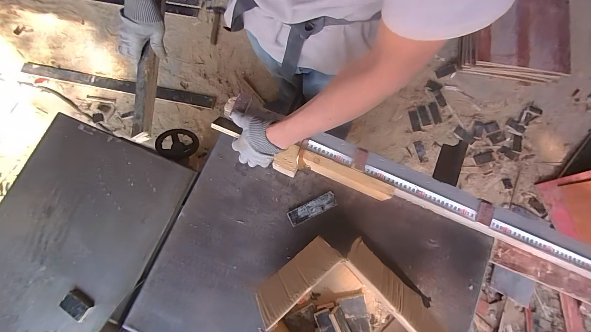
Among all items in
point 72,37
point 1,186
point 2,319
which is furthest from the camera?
point 72,37

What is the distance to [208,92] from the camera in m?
1.459

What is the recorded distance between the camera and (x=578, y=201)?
131.6 centimetres

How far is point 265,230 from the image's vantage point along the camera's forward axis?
0.614 metres

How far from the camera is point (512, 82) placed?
4.844 ft

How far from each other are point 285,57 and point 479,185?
1351 mm

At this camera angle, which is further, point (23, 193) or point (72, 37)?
point (72, 37)

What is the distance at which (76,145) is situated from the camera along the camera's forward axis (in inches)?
25.27

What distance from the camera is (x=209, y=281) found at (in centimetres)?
58.5

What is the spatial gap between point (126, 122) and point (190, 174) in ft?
3.467

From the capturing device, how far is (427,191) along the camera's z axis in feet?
1.943

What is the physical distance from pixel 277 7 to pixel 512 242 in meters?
0.691

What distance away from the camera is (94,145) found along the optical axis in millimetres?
643

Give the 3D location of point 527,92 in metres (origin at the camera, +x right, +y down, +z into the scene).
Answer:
(1.293, -0.408, 1.464)

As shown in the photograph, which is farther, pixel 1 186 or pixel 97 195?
pixel 1 186

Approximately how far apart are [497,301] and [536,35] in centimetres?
141.2

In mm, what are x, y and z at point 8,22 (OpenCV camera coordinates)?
(-1661, -830, 1523)

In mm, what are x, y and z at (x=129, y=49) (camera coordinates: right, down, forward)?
(-347, -244, 551)

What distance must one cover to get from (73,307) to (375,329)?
646 mm

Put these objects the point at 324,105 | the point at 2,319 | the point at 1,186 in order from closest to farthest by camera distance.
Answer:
the point at 324,105 < the point at 2,319 < the point at 1,186

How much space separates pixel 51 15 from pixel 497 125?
8.610 feet

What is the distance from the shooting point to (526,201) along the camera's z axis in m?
1.362

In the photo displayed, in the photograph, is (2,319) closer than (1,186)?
Yes
